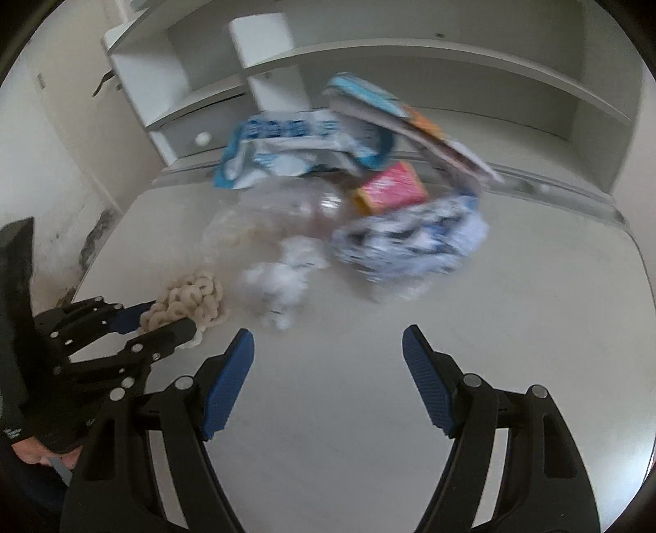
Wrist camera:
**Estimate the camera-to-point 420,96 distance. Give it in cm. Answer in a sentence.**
The z-distance from the camera to point 420,96 is 30.9 centimeters.

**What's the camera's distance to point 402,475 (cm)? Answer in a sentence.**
Along the camera's viewing axis, point 402,475 is 9.9 centimeters out.

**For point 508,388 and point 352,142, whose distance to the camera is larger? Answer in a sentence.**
Of point 508,388 and point 352,142, the camera is farther from point 352,142.

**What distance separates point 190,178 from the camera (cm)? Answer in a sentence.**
Seen from the camera, point 190,178 lies at a depth of 32.8 centimeters.

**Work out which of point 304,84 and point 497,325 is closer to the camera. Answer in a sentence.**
Of point 497,325 and point 304,84, the one nearer the lens is point 497,325.

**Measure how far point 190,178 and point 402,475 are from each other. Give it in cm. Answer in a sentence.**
The distance from point 190,178 to point 402,475 is 42.7 centimeters.

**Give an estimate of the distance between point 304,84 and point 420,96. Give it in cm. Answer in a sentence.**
Going straight from point 304,84 to point 420,96 covers 19.3 centimeters.

